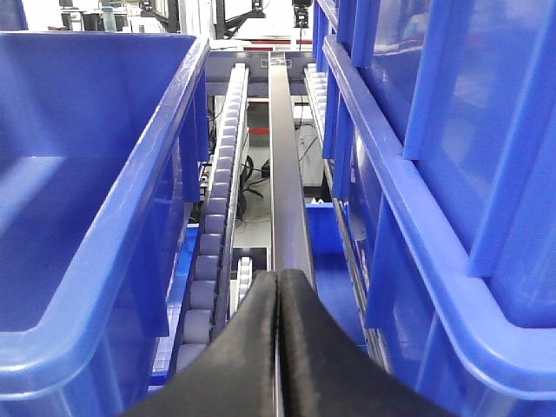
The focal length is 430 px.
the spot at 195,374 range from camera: 2.7 inches
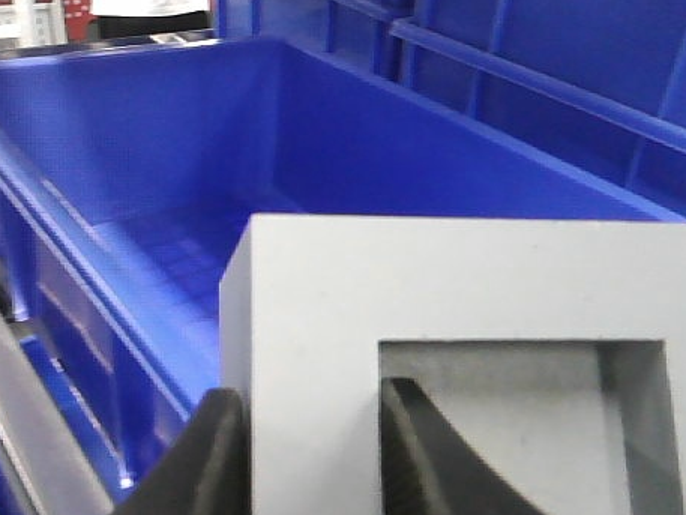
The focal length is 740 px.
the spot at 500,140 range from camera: 22.4 inches
